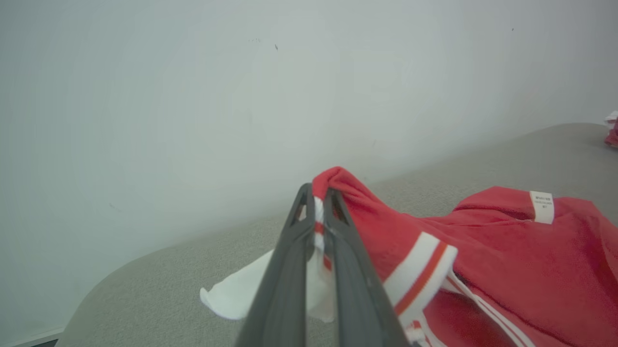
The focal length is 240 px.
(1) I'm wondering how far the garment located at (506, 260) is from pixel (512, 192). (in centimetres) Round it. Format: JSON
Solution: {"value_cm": 11}
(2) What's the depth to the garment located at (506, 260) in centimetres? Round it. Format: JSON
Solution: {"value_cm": 21}
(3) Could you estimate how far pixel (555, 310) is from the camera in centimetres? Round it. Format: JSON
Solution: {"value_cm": 17}
